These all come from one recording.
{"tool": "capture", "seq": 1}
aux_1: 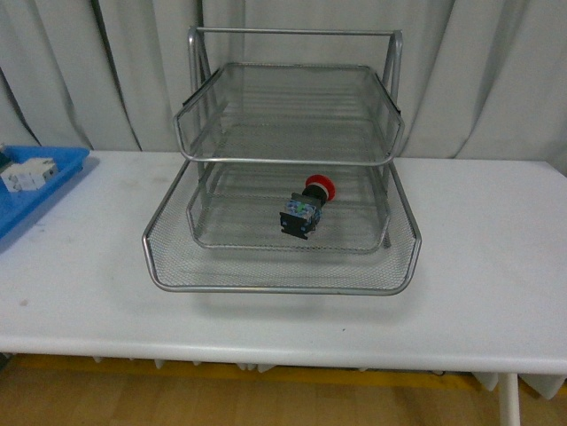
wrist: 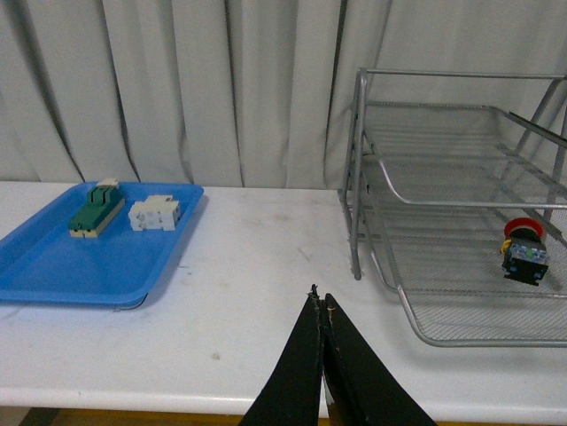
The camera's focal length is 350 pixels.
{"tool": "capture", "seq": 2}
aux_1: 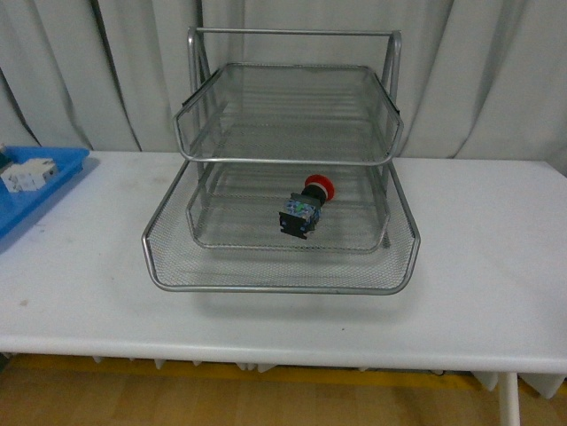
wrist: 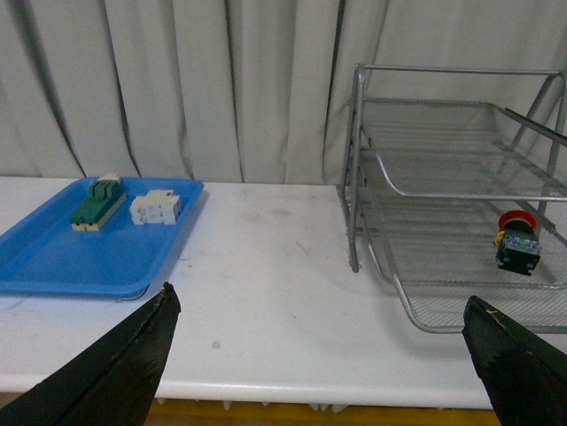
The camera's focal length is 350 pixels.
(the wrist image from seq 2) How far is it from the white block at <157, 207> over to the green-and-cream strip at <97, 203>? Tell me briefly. approx 11.7 cm
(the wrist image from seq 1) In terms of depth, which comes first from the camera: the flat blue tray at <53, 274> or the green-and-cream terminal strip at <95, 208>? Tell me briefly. The flat blue tray is nearer the lens.
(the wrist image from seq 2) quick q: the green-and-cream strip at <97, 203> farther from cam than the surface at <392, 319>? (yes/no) Yes.
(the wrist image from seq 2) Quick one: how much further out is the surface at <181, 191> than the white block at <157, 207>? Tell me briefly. Close to 10.2 cm.
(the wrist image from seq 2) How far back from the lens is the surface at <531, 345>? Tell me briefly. I'd estimate 7.7 cm.
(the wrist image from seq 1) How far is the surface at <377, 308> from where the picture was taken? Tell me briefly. Around 45.7 cm.
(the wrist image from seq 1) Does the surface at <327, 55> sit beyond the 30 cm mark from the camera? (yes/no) Yes.
